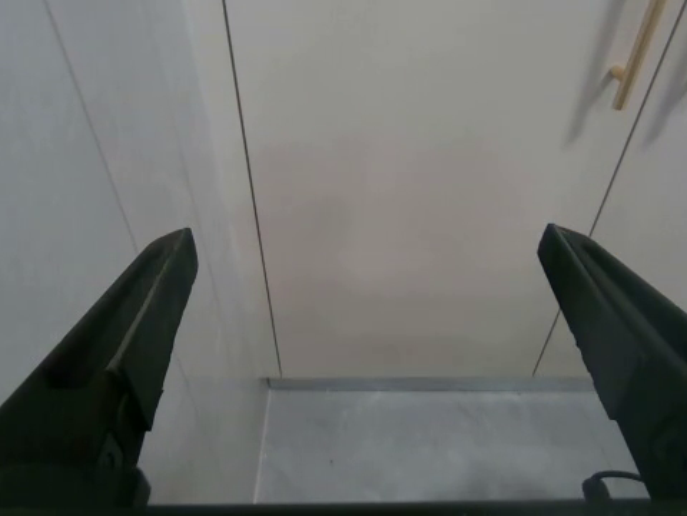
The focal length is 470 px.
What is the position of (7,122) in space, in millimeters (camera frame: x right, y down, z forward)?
(-130, -52, 176)

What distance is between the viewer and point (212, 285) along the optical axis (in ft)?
1.50

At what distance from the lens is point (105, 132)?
0.25 meters

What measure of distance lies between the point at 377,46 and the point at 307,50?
0.06 m

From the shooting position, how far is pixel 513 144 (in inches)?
18.58

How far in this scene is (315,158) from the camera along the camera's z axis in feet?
1.54

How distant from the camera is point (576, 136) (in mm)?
470

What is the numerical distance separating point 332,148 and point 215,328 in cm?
21.7

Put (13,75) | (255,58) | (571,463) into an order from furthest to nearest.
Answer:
(571,463), (255,58), (13,75)

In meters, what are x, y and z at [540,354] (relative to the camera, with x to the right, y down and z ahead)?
(0.295, 0.145, 0.698)

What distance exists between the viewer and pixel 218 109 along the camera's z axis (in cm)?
43.1

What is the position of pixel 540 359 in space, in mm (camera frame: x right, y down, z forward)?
(298, 153, 706)

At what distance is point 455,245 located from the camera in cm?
55.4

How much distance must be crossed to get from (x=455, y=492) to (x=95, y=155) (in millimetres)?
688

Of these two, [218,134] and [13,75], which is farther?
[218,134]

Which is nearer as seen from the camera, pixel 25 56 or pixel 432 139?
pixel 25 56

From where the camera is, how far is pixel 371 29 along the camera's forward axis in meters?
0.40

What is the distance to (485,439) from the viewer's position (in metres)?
0.76

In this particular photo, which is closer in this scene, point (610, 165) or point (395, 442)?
point (610, 165)

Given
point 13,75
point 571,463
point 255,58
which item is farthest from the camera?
point 571,463

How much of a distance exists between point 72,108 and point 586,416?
0.85m

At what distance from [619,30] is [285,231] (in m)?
0.37

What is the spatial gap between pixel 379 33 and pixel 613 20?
0.20m
